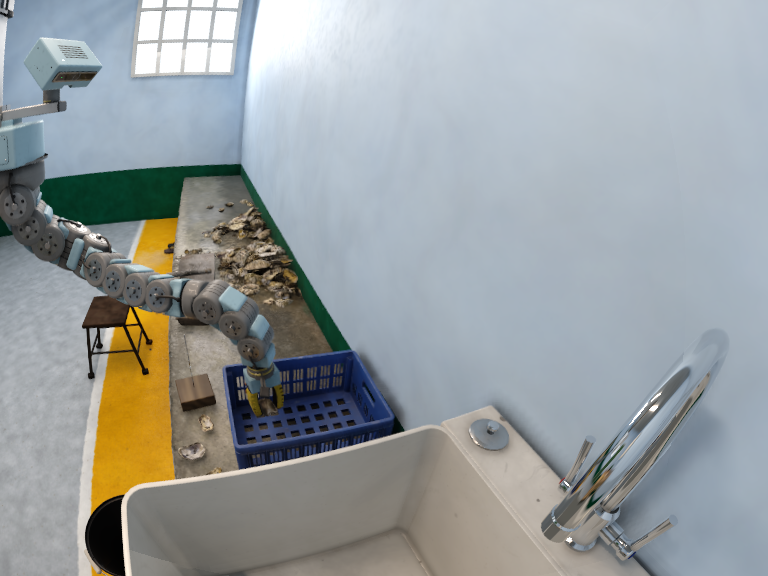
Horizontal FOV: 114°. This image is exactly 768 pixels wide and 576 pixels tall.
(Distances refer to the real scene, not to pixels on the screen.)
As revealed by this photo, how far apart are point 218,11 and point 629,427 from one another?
4151mm

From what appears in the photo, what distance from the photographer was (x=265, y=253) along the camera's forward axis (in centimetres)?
189.7

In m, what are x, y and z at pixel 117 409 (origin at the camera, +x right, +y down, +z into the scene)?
(-1.221, 0.557, 1.408)

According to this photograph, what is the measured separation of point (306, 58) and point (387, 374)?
4.471 feet

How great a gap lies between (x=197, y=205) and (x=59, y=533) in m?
2.444

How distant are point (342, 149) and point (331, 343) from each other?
0.695 meters

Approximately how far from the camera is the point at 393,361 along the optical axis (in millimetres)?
973

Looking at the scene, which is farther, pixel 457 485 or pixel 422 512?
pixel 422 512

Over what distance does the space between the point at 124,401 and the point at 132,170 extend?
9.012ft

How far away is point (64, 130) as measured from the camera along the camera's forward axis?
2.614 m

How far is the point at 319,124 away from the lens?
1.343m

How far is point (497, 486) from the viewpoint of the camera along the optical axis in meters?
0.480

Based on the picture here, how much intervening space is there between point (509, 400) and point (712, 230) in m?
0.418

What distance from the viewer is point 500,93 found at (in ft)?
1.800

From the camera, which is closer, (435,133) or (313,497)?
(313,497)

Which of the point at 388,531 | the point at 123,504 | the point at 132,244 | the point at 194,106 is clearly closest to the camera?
the point at 123,504

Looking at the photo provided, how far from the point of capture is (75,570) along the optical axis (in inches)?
28.73

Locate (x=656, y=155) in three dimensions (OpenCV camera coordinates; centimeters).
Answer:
(30.9, -15.0, 34.2)

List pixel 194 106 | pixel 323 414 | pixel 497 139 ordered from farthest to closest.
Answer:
pixel 194 106 > pixel 323 414 > pixel 497 139

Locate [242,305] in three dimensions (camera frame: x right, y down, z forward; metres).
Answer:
(-0.310, 0.038, 0.804)

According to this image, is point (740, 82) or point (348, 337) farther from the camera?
point (348, 337)

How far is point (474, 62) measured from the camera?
0.588 meters

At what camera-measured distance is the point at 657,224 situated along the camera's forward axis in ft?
1.167
